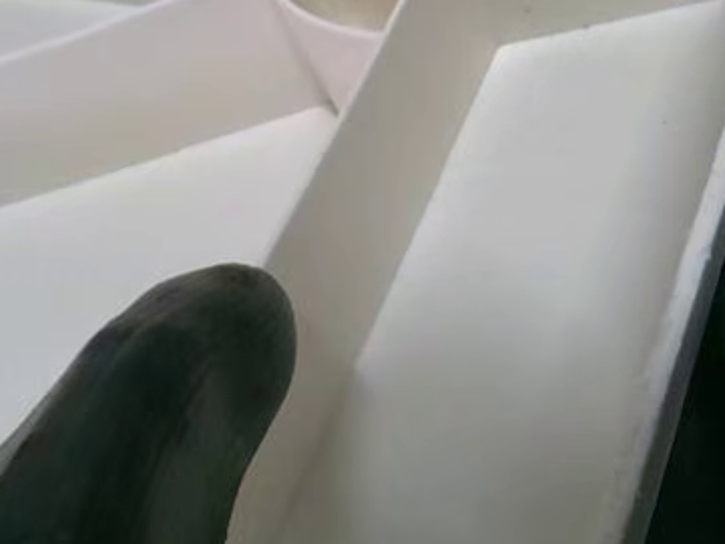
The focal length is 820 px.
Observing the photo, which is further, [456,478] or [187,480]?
[456,478]

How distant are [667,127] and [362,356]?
0.068 metres

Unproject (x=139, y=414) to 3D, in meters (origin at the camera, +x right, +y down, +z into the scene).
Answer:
(-0.018, 0.012, 0.069)

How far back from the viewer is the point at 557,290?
0.449ft

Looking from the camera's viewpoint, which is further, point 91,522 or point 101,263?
point 101,263

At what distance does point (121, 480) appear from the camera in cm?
6.4

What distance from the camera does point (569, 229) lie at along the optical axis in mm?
141

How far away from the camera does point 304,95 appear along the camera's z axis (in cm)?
18.5

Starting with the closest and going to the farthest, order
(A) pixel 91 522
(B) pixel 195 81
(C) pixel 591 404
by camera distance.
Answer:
(A) pixel 91 522 < (C) pixel 591 404 < (B) pixel 195 81

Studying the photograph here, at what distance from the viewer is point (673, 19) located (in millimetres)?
152

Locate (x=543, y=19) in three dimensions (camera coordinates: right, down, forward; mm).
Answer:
(38, -53, 166)

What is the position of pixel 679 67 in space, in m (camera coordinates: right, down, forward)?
(0.059, -0.038, 0.146)

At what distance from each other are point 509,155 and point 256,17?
0.061m

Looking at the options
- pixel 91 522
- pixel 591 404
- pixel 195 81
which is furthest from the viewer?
pixel 195 81

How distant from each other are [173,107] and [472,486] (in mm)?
118

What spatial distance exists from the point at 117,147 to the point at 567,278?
4.86 inches

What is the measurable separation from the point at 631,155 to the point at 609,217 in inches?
0.53

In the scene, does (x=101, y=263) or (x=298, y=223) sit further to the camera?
(x=101, y=263)

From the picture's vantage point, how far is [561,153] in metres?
0.151

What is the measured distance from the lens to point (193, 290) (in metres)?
0.089

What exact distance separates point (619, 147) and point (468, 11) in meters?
0.043

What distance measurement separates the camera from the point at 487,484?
123mm

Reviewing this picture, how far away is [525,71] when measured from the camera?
0.166m
